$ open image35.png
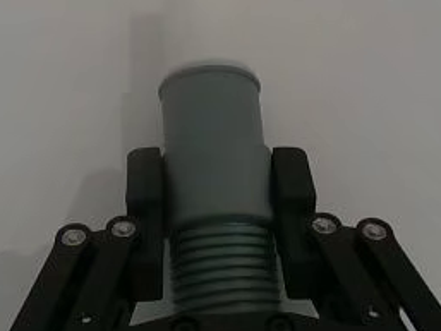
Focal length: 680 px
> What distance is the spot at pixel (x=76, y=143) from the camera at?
17.1 cm
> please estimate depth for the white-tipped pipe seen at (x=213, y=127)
15.0 cm
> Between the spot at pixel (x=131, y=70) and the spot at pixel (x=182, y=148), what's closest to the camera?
the spot at pixel (x=182, y=148)
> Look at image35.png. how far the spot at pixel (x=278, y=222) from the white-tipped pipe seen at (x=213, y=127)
2.5 cm
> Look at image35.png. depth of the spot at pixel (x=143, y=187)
14.7 cm
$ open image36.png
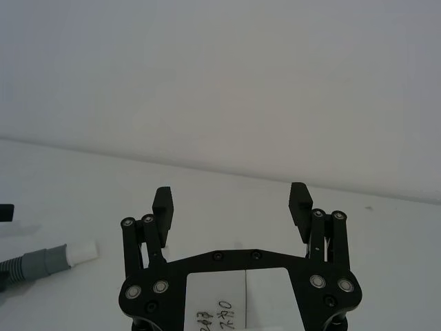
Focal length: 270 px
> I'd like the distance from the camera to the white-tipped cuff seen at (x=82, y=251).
27.2 cm
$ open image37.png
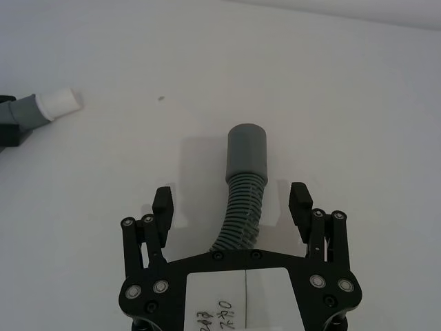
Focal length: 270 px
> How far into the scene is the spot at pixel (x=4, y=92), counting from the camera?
25.3 cm
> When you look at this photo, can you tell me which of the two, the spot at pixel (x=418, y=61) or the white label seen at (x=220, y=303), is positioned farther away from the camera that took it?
the spot at pixel (x=418, y=61)
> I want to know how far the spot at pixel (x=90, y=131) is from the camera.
22.8 cm
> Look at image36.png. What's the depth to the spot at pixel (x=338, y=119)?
36.6 cm
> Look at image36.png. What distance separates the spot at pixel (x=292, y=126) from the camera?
38.5 cm
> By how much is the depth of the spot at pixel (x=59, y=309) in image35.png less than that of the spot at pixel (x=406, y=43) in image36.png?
18.4 cm
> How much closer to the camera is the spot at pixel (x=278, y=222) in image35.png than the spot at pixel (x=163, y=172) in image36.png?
28.7 cm
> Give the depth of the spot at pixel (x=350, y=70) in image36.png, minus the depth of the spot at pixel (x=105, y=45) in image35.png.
15.3 cm
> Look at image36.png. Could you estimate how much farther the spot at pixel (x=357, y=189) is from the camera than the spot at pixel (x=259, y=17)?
9.3 cm
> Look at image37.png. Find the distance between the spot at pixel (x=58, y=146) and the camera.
22.0 cm
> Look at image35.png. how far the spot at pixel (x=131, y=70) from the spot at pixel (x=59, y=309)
7.4 cm
